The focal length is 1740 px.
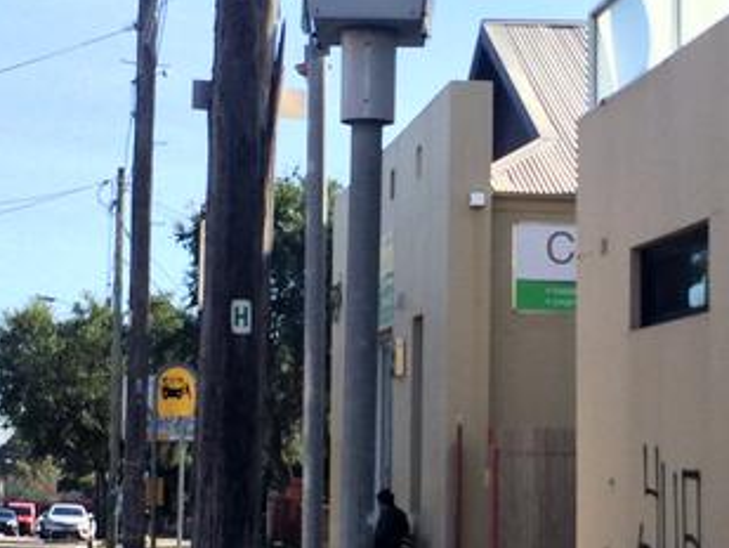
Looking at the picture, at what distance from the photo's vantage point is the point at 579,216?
15035 millimetres

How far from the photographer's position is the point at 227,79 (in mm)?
9398

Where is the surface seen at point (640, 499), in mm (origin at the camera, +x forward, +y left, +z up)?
(13126, -2089, -1710)

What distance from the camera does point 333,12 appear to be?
214 inches

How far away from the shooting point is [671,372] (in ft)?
41.0

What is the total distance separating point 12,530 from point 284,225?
30.8 meters

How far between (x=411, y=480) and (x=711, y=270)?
39.6 ft

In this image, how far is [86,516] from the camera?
55.6 m

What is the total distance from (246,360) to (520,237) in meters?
11.9

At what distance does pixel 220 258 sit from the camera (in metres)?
9.23

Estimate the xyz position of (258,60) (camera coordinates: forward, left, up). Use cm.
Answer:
(948, 57, 116)

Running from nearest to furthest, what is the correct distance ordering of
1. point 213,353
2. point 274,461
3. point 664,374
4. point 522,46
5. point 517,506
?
1. point 213,353
2. point 664,374
3. point 517,506
4. point 522,46
5. point 274,461

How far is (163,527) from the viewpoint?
6236 centimetres

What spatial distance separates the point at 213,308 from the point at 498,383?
40.3 feet

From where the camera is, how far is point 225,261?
9203 millimetres

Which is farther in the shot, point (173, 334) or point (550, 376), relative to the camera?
point (173, 334)

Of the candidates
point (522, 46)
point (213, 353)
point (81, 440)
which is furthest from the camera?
point (81, 440)

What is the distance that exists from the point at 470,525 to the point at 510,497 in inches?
96.4

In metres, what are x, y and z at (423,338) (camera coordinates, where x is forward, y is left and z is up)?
(22.94, -0.78, -0.85)

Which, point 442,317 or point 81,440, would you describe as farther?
point 81,440

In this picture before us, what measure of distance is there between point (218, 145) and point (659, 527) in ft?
16.7

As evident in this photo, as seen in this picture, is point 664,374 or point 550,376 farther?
point 550,376

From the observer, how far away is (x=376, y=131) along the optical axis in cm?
558
